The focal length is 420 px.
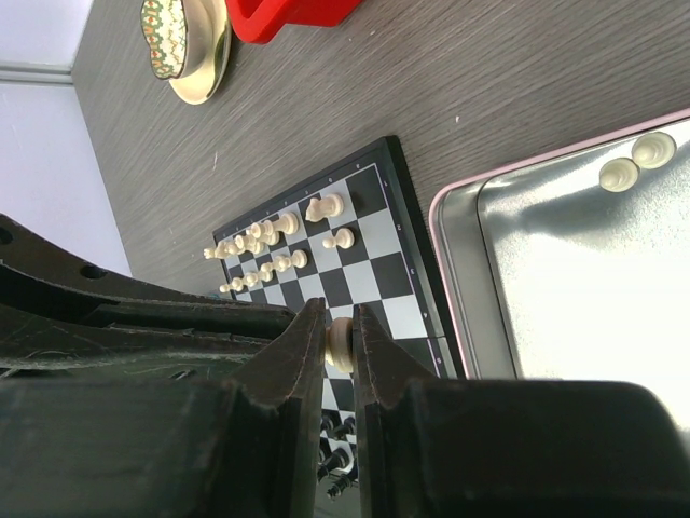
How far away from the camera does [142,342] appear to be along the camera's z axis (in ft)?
0.452

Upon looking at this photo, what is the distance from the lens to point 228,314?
152 mm

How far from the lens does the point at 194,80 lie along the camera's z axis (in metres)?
0.454

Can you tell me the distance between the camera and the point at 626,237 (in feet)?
0.680

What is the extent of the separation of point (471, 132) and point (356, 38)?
0.116 meters

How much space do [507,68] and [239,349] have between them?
20.5 cm

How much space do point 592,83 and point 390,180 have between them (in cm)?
12.7

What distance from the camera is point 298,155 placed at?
0.374 metres

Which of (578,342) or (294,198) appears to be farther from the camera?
(294,198)

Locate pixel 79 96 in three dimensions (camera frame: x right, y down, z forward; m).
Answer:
(-0.502, -0.304, 0.783)

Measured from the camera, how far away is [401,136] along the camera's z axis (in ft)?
0.958

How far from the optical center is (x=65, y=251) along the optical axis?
0.161 meters

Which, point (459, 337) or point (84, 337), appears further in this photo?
point (459, 337)

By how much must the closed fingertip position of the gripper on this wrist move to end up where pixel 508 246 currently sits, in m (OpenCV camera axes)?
(0.099, -0.025, 0.102)

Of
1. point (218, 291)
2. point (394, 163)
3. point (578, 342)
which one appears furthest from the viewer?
point (218, 291)

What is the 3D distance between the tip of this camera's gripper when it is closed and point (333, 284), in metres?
0.204

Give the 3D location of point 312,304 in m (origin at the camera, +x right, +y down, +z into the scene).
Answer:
(-0.011, 0.015, 0.136)

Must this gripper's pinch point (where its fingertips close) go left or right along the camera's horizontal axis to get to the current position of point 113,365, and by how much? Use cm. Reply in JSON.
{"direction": "left", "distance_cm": 7.4}

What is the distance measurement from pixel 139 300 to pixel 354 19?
0.816 feet

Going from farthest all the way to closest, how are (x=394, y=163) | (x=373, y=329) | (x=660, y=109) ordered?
(x=394, y=163) → (x=660, y=109) → (x=373, y=329)

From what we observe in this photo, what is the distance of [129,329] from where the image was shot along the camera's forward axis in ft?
0.463

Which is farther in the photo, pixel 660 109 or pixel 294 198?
pixel 294 198

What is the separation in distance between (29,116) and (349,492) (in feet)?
2.800

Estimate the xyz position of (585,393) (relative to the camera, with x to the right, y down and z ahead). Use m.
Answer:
(0.019, 0.011, 0.033)

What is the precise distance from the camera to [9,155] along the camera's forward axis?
2.442 ft

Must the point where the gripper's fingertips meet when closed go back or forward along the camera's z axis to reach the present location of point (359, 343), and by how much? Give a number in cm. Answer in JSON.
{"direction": "back", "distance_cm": 4.9}

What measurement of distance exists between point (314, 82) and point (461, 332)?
9.10 inches
